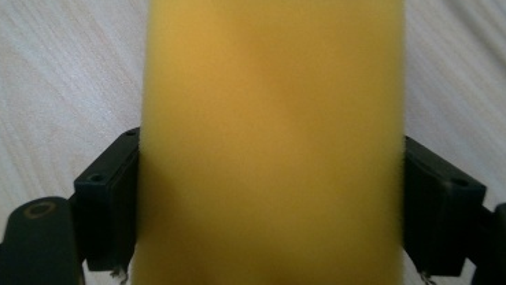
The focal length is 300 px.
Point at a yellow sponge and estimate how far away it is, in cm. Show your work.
Pixel: (273, 134)
Edges: (142, 130), (402, 133)
Size in the image = √((402 - 142)² + (133 - 130)²) = 260 px
True size ≈ 6.8 cm
Distance = focal length × true size / size in the image = 300 × 6.8 / 260 = 7.8 cm
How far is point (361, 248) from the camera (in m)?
0.075
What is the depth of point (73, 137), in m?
0.112
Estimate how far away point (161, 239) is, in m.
0.077
